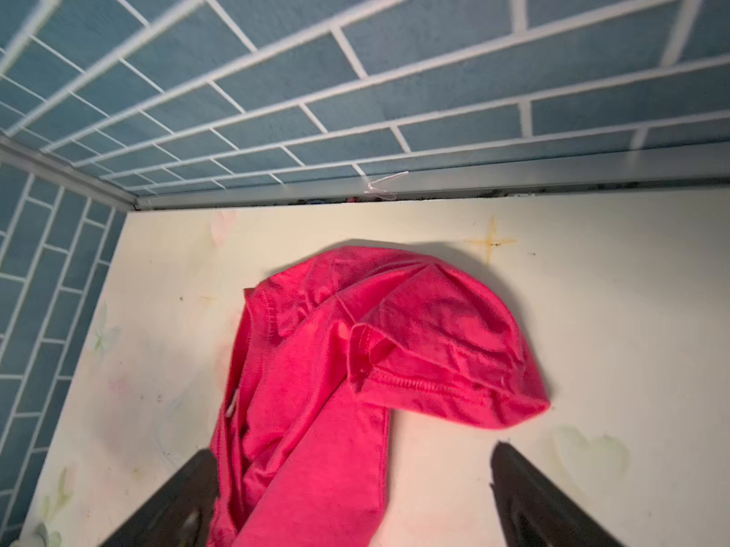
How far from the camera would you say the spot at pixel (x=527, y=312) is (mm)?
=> It's roughly 208 millimeters from the lens.
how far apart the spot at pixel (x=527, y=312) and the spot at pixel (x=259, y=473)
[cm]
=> Somewhere around 24.9 centimeters.
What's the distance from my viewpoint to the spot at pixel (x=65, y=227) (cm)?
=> I'd say 53.6 centimeters.
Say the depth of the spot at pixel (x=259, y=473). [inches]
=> It's 10.2 inches away.
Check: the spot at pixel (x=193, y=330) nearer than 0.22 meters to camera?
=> No.
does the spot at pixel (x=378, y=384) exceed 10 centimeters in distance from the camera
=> Yes.
